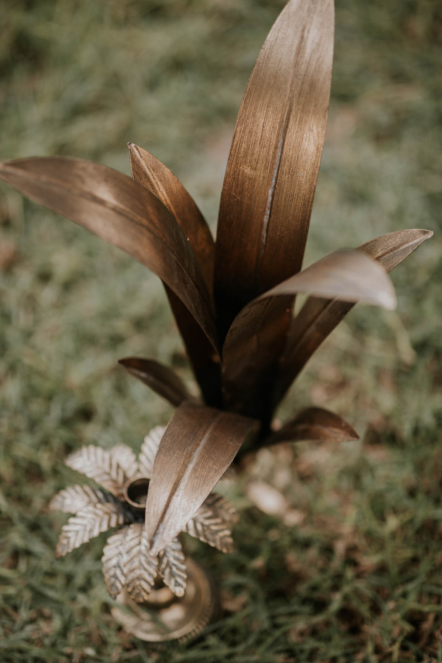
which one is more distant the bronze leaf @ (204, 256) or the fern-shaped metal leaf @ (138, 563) the bronze leaf
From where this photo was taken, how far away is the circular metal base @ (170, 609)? around 467 mm
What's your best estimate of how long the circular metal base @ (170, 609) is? around 78 mm
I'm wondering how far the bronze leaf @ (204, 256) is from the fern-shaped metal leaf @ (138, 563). around 212 mm
